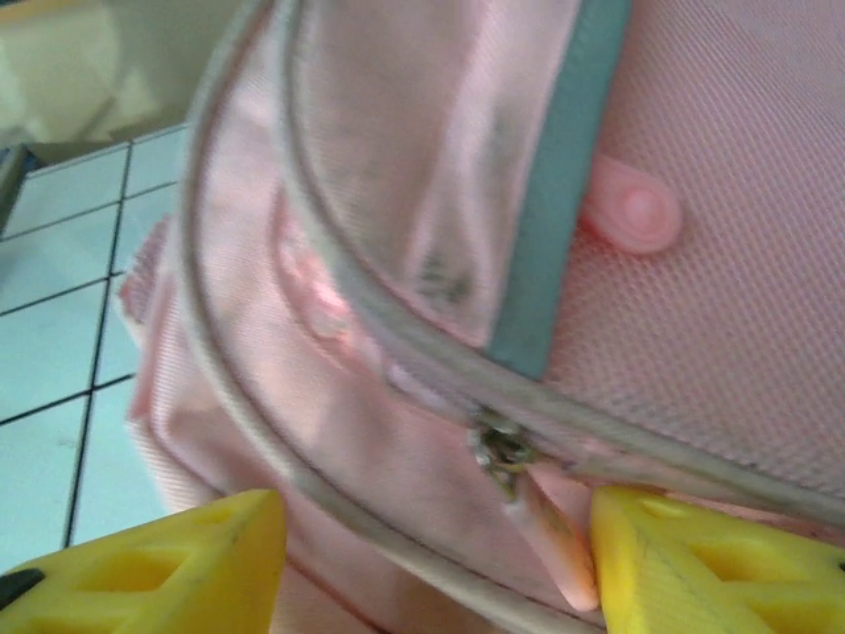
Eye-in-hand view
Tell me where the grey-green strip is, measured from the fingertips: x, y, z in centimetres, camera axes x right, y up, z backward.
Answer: 1.3, 3.1, 1.3
